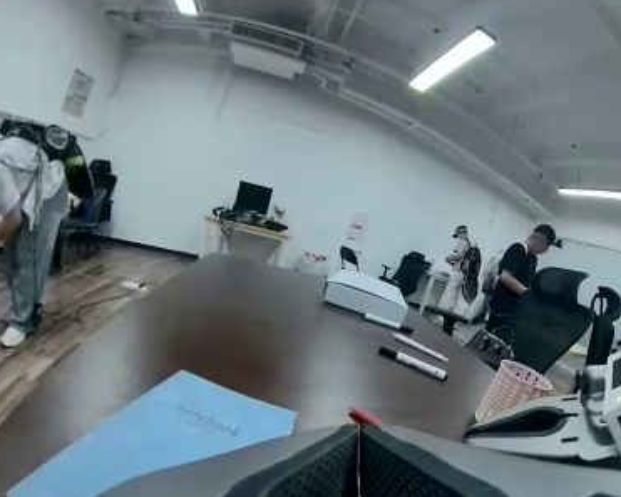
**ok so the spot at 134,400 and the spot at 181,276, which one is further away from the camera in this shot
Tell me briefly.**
the spot at 181,276

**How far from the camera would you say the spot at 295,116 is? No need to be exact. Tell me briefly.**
The spot at 295,116 sits about 374 centimetres away.

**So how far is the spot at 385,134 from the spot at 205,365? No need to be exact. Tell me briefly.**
Approximately 433 centimetres.

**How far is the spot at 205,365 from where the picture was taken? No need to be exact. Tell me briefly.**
Maybe 30 centimetres.

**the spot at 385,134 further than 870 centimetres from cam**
no

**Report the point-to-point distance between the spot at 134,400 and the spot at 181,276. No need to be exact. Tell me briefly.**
The distance is about 47 centimetres.

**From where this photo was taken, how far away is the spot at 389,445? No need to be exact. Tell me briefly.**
I'd say 7 centimetres.

